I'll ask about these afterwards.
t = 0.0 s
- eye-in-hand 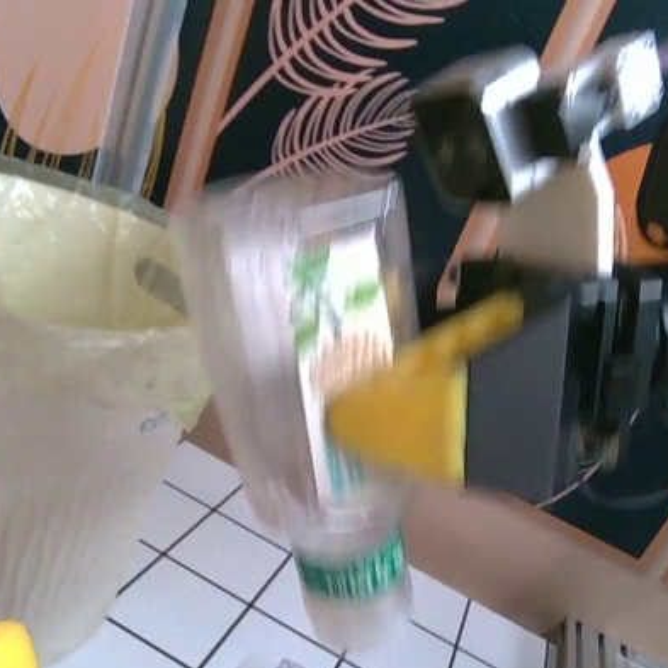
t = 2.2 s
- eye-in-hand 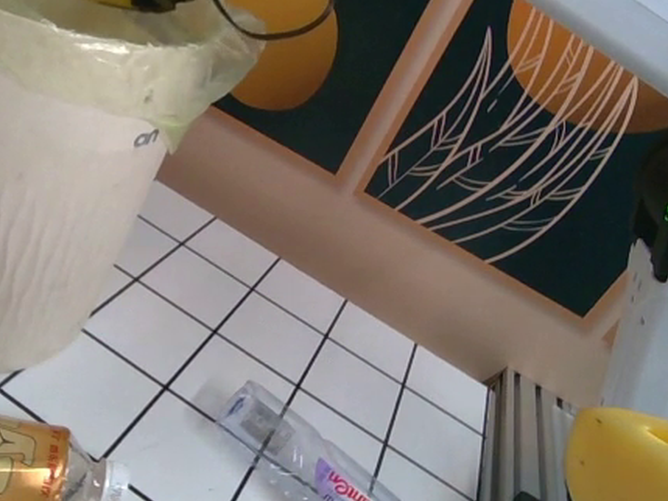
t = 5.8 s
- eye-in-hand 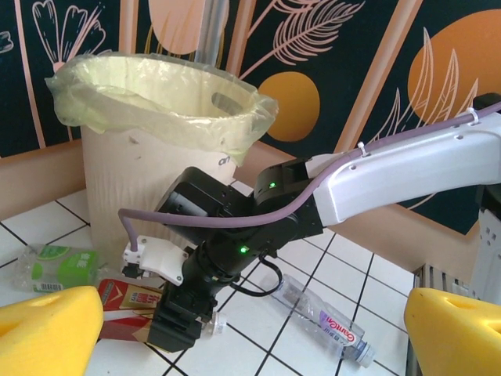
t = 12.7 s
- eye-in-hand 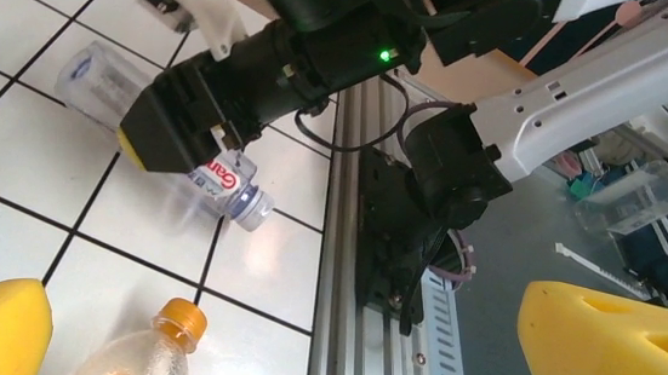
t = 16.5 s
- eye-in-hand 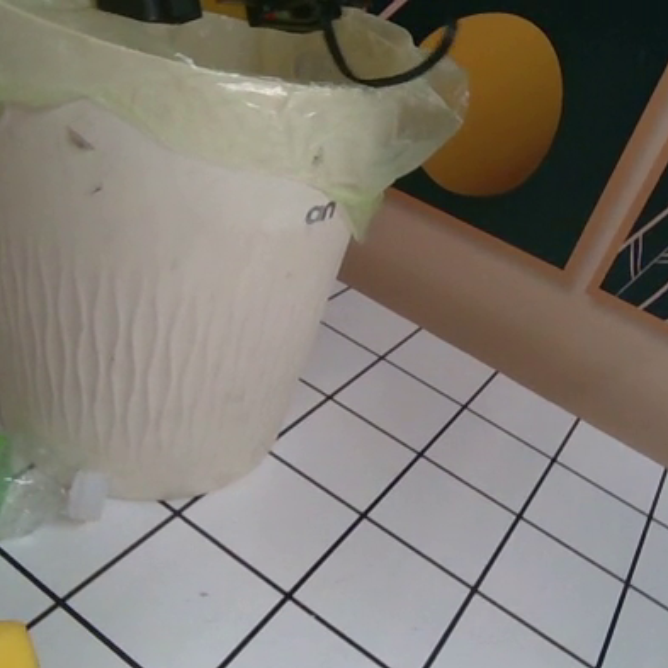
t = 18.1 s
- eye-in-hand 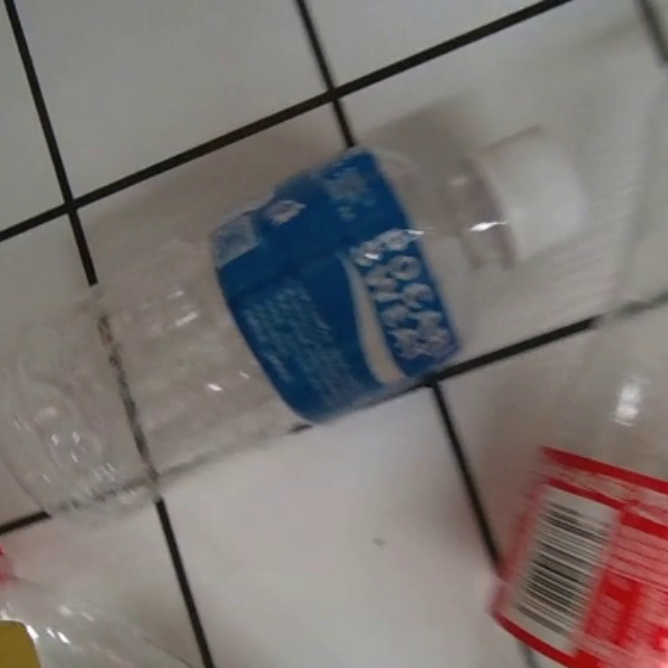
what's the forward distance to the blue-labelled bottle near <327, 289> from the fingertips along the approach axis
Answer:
82mm
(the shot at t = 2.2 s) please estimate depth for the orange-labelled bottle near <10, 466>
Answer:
365mm
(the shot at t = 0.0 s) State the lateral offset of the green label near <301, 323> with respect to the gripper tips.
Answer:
left 17mm
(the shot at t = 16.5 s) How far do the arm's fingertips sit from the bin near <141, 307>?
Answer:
305mm
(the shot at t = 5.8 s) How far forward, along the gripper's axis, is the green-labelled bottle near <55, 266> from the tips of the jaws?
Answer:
267mm
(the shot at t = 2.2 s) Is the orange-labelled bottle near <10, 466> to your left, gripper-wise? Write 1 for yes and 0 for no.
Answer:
1
